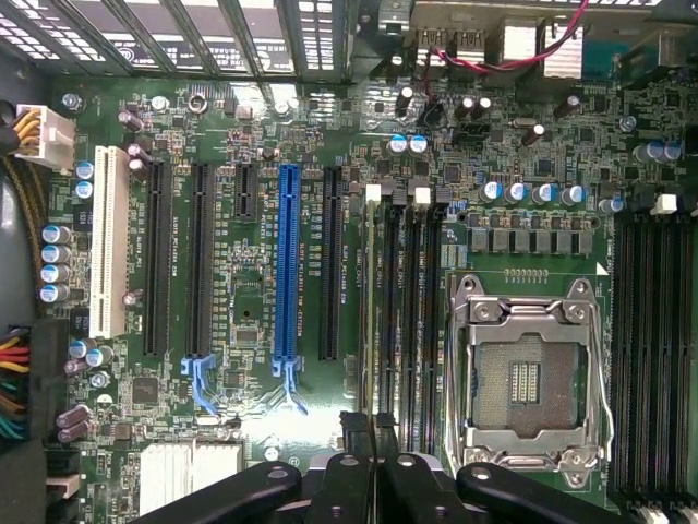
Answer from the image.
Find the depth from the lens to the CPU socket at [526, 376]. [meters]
0.21 m
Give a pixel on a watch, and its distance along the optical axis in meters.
not in view
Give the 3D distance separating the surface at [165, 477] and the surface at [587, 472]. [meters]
0.20 m
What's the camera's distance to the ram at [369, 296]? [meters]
0.21 m
